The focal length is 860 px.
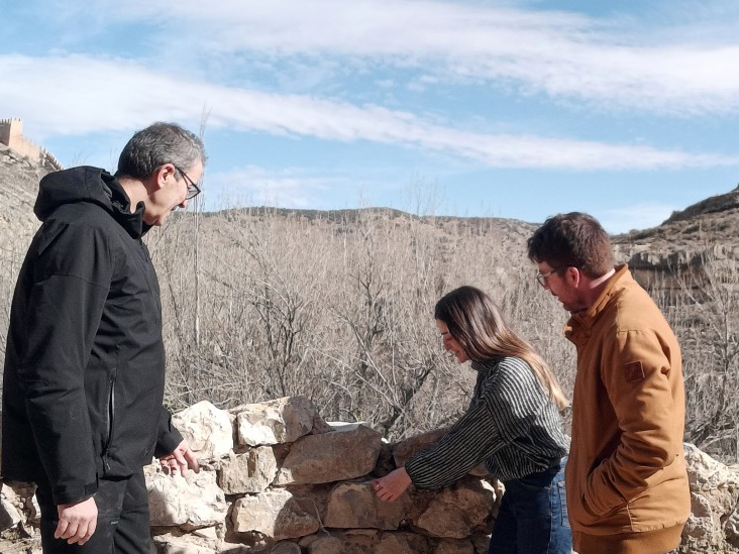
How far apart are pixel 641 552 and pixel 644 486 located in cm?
19

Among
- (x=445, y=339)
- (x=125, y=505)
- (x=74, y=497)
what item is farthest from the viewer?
(x=445, y=339)

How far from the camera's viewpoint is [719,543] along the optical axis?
3.36 metres

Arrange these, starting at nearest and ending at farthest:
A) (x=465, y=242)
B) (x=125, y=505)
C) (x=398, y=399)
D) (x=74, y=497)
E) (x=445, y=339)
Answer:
(x=74, y=497), (x=125, y=505), (x=445, y=339), (x=398, y=399), (x=465, y=242)

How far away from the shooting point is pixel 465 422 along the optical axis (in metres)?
2.86

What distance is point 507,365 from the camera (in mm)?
2800

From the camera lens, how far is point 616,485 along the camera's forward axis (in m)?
2.18

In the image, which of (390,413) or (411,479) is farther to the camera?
(390,413)

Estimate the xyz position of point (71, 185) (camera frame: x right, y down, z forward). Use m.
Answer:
(-0.78, -0.24, 2.25)

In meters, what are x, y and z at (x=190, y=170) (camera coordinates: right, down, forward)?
(-0.52, -0.31, 2.49)

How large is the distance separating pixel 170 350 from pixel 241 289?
1.11 meters

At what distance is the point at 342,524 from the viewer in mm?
3410

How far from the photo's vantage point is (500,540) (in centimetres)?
294

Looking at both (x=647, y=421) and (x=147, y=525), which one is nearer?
(x=647, y=421)

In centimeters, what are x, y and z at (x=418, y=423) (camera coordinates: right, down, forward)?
(46, 138, 815)

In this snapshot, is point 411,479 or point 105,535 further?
point 411,479

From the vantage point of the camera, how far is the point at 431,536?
3.43 m

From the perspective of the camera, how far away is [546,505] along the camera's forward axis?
2.75m

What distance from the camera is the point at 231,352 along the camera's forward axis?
9613 millimetres

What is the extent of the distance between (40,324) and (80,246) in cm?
21

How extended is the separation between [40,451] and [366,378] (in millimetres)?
6993

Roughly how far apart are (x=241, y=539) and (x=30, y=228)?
463 inches

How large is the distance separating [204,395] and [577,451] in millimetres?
7135
